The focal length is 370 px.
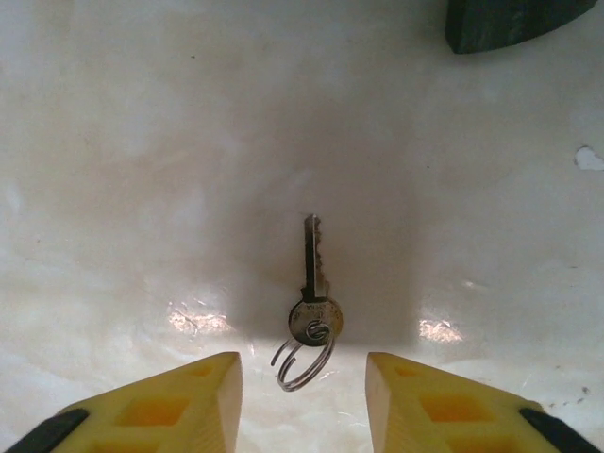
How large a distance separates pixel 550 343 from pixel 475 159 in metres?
0.059

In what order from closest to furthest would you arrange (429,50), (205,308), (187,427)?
1. (187,427)
2. (429,50)
3. (205,308)

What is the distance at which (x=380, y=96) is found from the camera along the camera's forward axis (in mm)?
97

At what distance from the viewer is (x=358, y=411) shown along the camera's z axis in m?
0.118

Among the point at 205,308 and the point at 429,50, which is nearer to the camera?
the point at 429,50

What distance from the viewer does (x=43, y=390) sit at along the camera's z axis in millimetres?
126

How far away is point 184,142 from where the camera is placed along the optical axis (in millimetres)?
104

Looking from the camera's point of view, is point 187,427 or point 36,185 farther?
point 36,185

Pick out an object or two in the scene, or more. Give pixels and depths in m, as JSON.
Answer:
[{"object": "small silver key", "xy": [312, 283], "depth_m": 0.110}]

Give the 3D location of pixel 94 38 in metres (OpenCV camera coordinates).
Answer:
(-0.056, -0.052, 0.100)

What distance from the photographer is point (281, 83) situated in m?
0.098

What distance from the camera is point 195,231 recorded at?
0.359 ft

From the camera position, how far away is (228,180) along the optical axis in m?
0.105

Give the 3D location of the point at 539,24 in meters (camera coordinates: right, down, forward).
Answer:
(0.052, -0.045, 0.080)

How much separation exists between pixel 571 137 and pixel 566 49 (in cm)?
2.2

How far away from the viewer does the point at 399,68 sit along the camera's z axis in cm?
9.5

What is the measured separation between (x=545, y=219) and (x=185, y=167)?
0.331 feet

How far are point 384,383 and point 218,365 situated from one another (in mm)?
36
